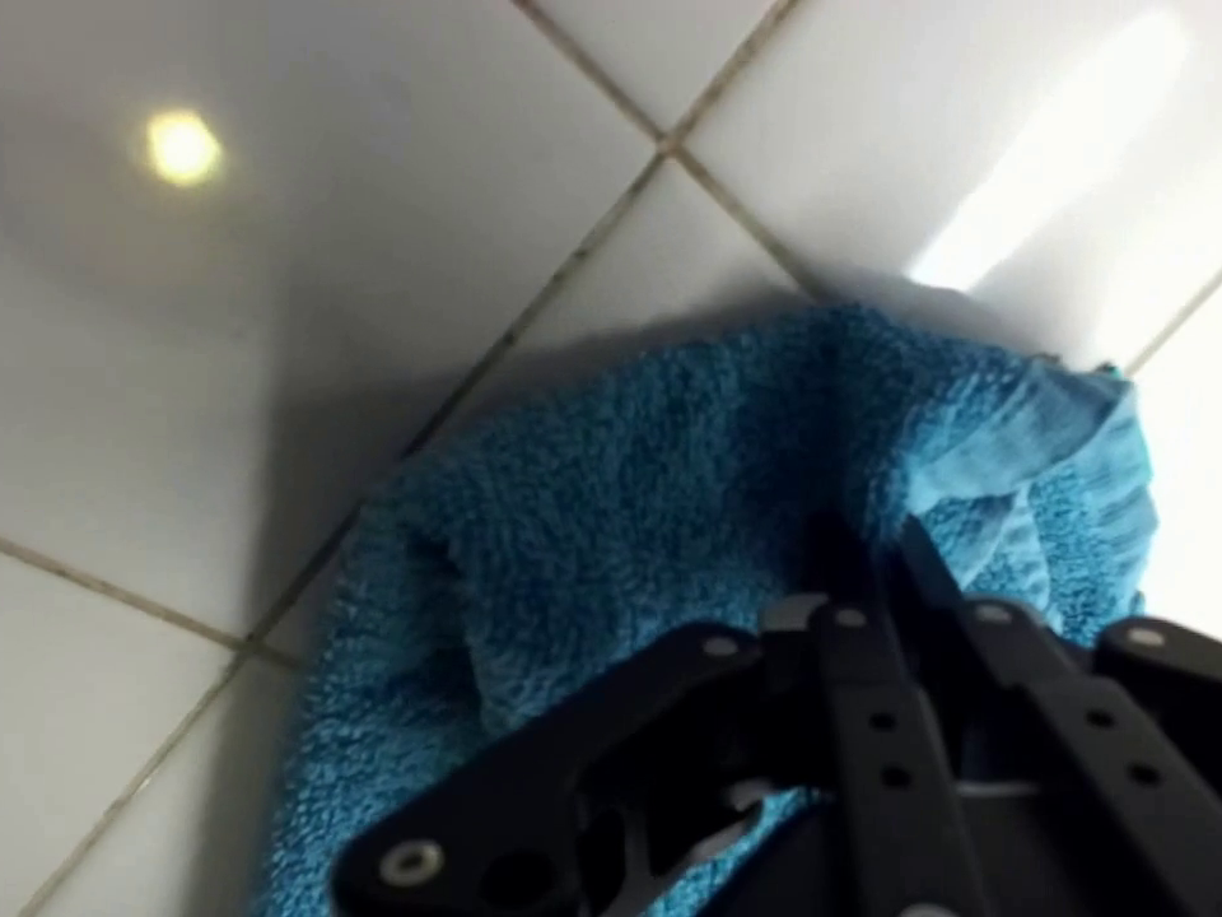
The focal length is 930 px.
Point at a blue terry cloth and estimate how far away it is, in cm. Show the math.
Pixel: (591, 526)
Endpoints: (302, 701), (1133, 402)
Apparent span = √((1133 - 302)² + (701 - 402)²) = 883 px
True span ≈ 15.8 cm
Distance from the camera = focal length × true span / apparent span = 930 × 15.8 / 883 = 16.6 cm
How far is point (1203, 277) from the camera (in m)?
0.198
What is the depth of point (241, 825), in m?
0.182
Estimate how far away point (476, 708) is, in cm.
16.3
